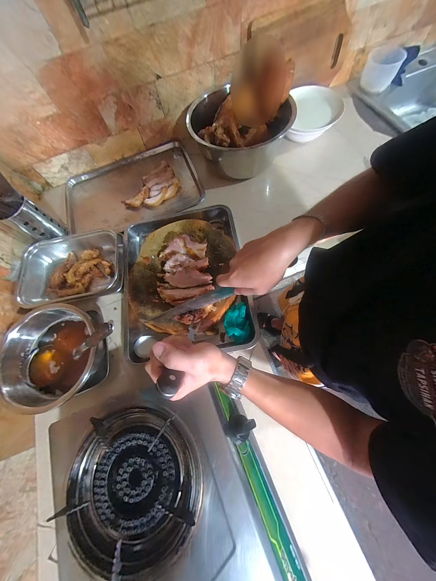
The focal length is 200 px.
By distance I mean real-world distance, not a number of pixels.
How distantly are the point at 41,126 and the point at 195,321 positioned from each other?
78.6 cm

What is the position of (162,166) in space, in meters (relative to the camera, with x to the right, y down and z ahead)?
(-0.203, -0.456, 0.719)

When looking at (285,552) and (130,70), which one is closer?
(285,552)

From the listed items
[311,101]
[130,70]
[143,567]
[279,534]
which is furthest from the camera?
[311,101]

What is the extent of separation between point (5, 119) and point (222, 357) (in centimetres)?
91.2

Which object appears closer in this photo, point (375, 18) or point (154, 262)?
point (154, 262)

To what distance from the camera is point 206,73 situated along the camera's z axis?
643 millimetres

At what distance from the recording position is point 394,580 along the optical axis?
3.104 feet

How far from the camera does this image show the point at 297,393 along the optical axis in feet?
0.909

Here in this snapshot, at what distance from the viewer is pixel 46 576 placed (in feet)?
1.297

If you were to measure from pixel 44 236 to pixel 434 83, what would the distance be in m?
1.579

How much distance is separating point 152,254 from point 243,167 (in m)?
0.398

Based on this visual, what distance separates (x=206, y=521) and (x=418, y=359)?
0.407 metres

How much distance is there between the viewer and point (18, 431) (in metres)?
0.450

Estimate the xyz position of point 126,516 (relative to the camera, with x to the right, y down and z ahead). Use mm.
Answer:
(-157, 387, 336)

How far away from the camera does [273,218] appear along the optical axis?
24.61 inches

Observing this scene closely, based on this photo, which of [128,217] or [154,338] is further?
[128,217]

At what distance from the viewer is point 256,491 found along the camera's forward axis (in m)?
0.347

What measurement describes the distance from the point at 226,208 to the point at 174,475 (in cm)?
65.0

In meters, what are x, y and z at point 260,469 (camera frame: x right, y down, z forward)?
(0.082, 0.346, 0.378)

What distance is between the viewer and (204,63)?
61.8 centimetres

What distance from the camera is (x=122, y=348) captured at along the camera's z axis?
53.8 centimetres

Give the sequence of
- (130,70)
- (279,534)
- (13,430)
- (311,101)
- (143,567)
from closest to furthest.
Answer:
(143,567) → (279,534) → (13,430) → (130,70) → (311,101)
